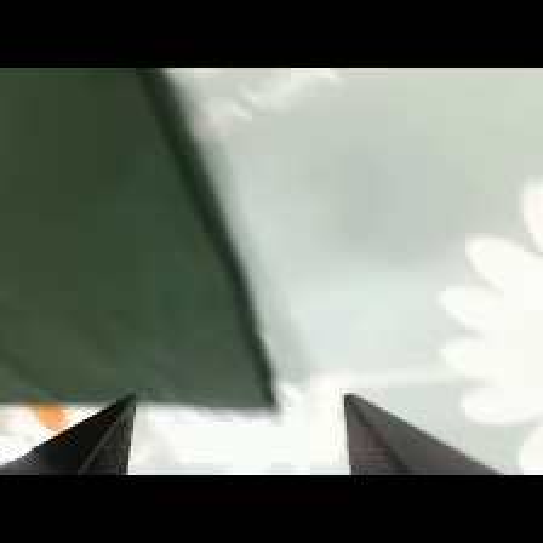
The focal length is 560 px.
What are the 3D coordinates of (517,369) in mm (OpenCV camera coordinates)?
(97, 23, 192)

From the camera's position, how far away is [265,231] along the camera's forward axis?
0.222 metres

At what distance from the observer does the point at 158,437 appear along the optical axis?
324mm

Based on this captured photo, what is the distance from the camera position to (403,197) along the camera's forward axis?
188 mm

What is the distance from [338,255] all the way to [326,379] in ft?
0.193

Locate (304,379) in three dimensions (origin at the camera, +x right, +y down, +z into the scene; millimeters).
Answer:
(30, 34, 245)

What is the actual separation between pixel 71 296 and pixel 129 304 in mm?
43

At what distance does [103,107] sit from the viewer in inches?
9.25

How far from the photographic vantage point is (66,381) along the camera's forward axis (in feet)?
1.148

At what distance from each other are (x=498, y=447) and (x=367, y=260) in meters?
0.087

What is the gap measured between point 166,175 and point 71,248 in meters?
0.081

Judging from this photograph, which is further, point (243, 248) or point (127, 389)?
point (127, 389)

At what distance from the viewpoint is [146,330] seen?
28.7 cm

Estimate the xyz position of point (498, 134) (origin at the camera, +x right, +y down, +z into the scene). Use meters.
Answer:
(0.077, -0.049, 0.164)

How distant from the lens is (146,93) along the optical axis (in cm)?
22.1

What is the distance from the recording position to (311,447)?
10.29 inches

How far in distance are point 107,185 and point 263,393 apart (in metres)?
0.121

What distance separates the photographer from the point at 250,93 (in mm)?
199

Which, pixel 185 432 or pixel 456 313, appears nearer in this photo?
pixel 456 313

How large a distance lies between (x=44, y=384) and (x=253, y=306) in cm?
18.8
